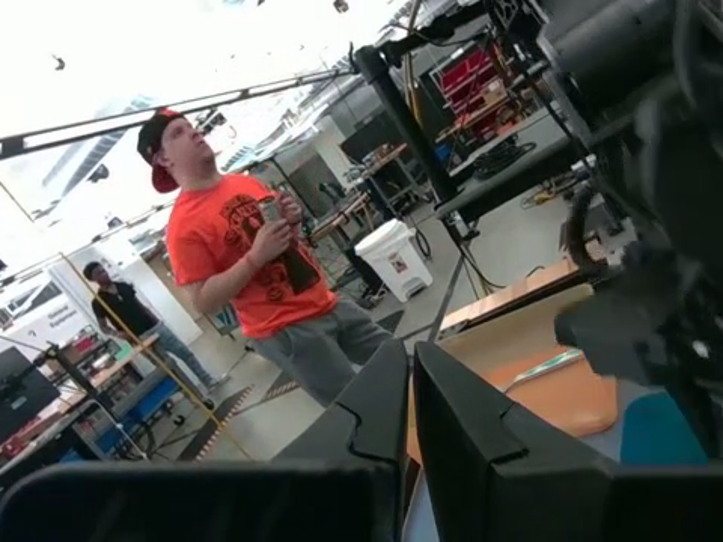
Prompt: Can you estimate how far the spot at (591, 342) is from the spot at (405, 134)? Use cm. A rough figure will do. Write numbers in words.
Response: Ninety-four centimetres.

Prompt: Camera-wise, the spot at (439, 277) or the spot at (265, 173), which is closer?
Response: The spot at (439, 277).

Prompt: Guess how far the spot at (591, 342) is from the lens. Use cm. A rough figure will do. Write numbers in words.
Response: Twenty-six centimetres.

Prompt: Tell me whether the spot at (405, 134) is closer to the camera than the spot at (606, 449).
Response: No.

